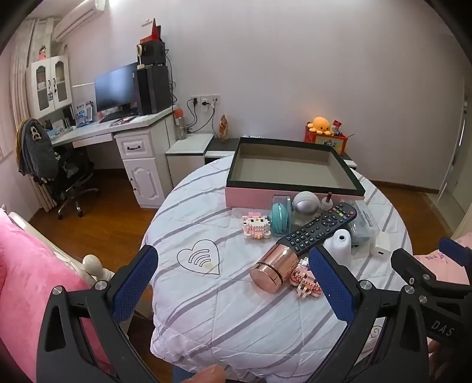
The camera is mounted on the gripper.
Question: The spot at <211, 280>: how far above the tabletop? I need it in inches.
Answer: 0.0

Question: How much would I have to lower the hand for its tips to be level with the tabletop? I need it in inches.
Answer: 5.0

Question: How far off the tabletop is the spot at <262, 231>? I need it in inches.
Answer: 0.6

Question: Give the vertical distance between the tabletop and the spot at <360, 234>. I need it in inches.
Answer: 1.2

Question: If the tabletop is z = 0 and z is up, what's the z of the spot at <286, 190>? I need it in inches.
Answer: 1.7

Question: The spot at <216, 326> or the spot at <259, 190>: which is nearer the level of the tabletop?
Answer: spot at <216, 326>

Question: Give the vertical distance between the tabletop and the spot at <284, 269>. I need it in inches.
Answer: 1.2

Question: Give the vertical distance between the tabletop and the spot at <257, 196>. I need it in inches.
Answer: 1.1

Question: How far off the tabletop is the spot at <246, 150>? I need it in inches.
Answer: 0.7

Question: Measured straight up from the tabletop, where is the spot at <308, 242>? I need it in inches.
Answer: 1.0

